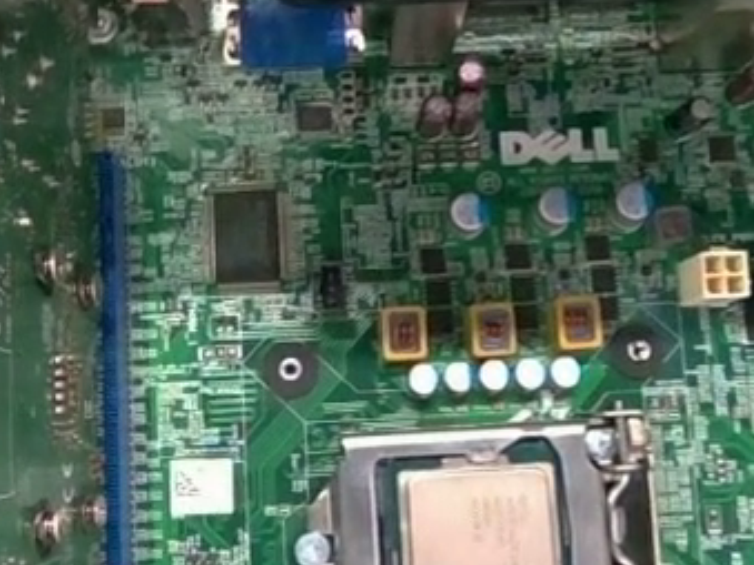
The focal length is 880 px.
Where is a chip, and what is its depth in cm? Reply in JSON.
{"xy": [247, 221], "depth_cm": 19.0}
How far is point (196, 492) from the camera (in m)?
0.18
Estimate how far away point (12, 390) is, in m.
0.13
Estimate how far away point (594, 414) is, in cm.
18.7
